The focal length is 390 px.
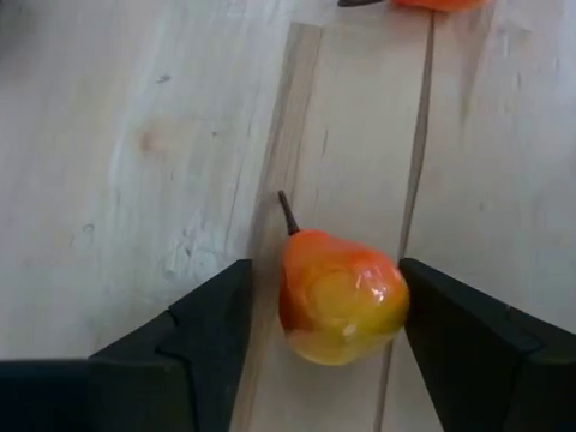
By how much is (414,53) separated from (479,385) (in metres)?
0.10

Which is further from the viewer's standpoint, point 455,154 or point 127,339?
point 455,154

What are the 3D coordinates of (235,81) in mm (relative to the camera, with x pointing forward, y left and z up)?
(118, 16, 41)

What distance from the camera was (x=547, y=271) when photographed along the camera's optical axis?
0.373 ft

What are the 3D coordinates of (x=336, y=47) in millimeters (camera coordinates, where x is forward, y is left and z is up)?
(120, -15, 52)

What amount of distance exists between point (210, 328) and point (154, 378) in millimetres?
21

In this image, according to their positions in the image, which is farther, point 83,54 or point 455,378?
point 83,54

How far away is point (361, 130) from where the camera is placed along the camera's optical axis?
0.384 ft

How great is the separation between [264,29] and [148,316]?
0.09m

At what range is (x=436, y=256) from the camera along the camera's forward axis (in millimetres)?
113

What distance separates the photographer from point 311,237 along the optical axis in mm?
100

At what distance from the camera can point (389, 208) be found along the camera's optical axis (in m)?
0.11

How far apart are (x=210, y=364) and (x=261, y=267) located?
44 mm

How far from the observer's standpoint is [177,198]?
0.11 metres

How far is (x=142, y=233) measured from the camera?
11.1 centimetres

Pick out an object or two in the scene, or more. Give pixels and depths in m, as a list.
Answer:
- small orange pear (342,298): 0.084 m

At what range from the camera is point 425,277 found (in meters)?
0.09
